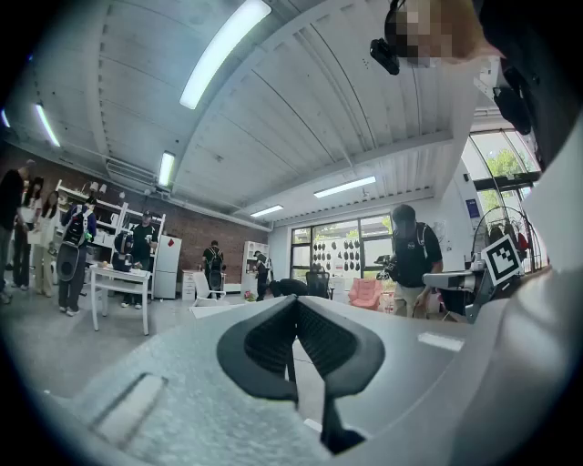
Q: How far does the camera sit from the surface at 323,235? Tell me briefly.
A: In camera coordinates, the surface at 323,235 has a depth of 4663 millimetres.
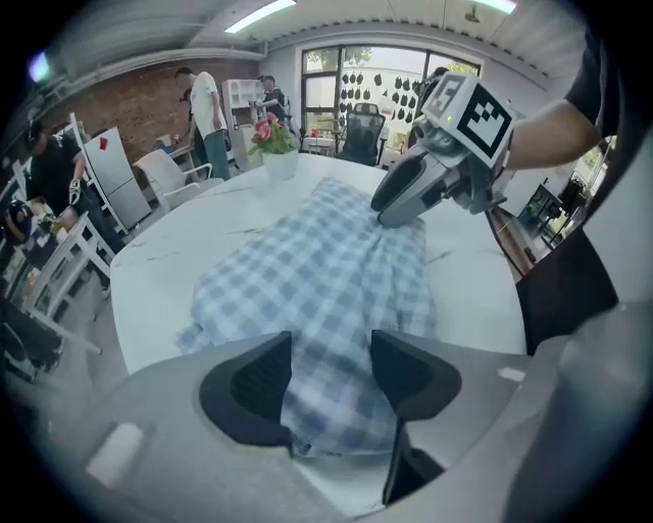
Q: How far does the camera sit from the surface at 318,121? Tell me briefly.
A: In camera coordinates, the surface at 318,121 has a depth of 3004 millimetres.
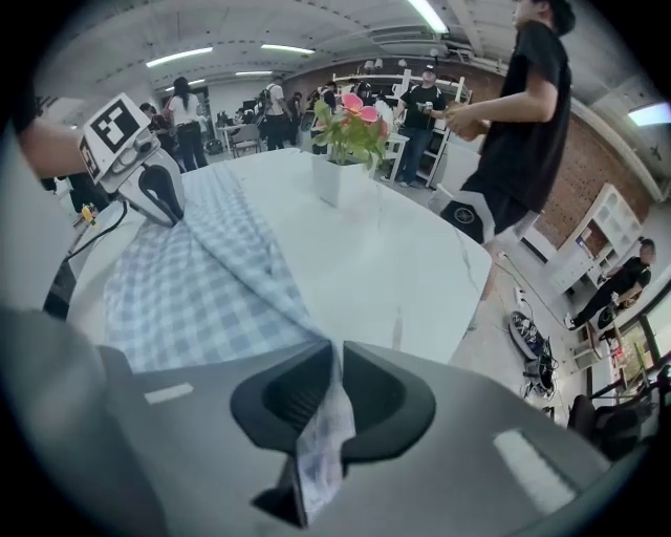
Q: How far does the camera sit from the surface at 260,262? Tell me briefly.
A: In camera coordinates, the surface at 260,262 has a depth of 155 millimetres.
